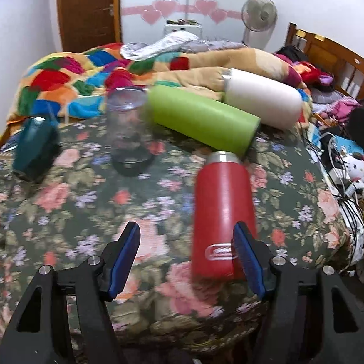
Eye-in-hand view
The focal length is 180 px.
Now find how far the green bottle at (201, 119) is from the floral table at (68, 213).
(A) 20.8 cm (B) 12.7 cm (C) 4.7 cm (D) 7.8 cm
-> (A) 20.8 cm
Compared with the green bottle at (201, 119), is the point at (101, 238) closer to the camera?
(A) Yes (B) No
-> (A) Yes
What is the depth value of the floral table at (68, 213)?
(A) 19.5 cm (B) 11.6 cm (C) 6.8 cm
-> (A) 19.5 cm
Which of the point at (51, 150) and the point at (59, 243) is at the front, depth-wise?
(A) the point at (59, 243) (B) the point at (51, 150)
-> (A) the point at (59, 243)
The point at (91, 169) vs the point at (52, 76): is the first one nearer the camera?
(A) No (B) Yes
-> (B) Yes
what is distance between the point at (101, 238) and the point at (52, 76)
(A) 107.1 cm (B) 68.9 cm
-> (B) 68.9 cm
What distance separates the point at (164, 208) from the camera?
(A) 20.5 cm (B) 10.2 cm
-> (A) 20.5 cm
So how far is the point at (59, 243) from the point at (91, 169)?
(A) 11.2 cm (B) 19.6 cm
-> (A) 11.2 cm
